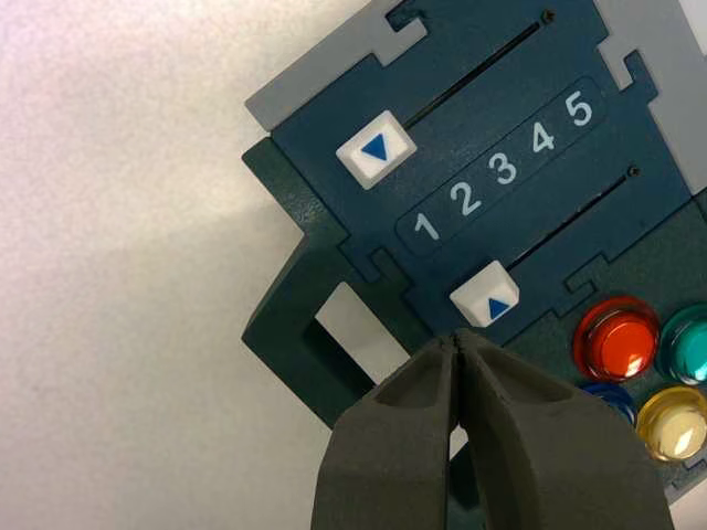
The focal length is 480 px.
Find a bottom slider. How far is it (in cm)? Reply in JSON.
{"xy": [486, 297], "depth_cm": 14.6}
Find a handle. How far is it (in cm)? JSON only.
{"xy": [298, 331], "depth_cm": 14.9}
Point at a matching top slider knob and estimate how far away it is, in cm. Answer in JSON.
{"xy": [375, 150], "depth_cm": 12.5}
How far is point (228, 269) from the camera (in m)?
0.23
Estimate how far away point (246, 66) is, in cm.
20.6
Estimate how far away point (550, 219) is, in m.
0.15
